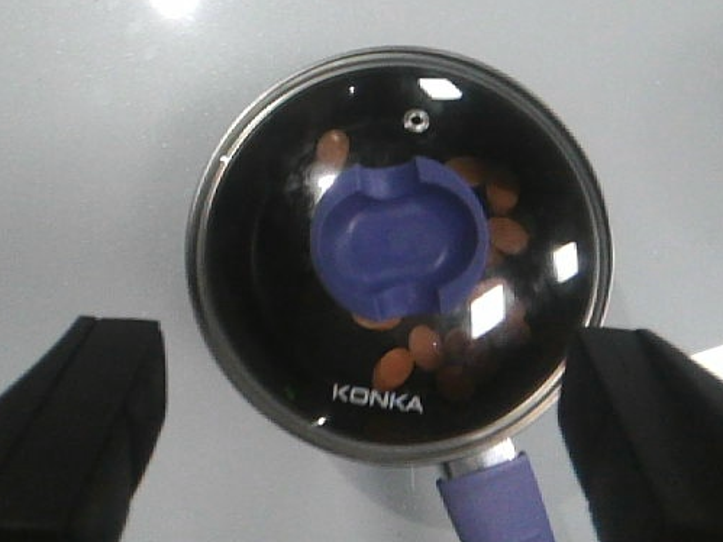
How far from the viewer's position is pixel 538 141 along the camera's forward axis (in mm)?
288

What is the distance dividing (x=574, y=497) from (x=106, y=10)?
35.6 cm

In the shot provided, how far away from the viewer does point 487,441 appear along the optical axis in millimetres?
283

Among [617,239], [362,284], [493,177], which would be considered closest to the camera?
[362,284]

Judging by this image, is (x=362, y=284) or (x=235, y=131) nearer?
(x=362, y=284)

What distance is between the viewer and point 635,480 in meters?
0.085

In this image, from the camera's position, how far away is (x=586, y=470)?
0.101 m

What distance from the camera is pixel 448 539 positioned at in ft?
1.221

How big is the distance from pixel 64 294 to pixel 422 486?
0.694ft

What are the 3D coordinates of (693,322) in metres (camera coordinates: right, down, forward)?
(0.169, 0.026, 0.368)

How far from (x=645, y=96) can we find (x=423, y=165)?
0.193m

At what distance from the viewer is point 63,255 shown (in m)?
0.381

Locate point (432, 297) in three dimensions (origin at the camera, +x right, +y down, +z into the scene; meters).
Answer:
(0.024, 0.009, 0.243)

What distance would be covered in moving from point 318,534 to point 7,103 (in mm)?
281

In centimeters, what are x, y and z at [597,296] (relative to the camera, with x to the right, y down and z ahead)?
(9.3, 1.0, 28.3)

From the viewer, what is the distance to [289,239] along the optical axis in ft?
1.100

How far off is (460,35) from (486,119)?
0.103 metres

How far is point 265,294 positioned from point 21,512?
0.255m

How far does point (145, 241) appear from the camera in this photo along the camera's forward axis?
0.379m

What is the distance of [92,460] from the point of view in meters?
0.080

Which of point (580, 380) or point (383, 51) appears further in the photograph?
point (383, 51)

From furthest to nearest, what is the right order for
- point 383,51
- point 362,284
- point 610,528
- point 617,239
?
point 617,239 → point 383,51 → point 362,284 → point 610,528

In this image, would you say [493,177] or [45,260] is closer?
[493,177]
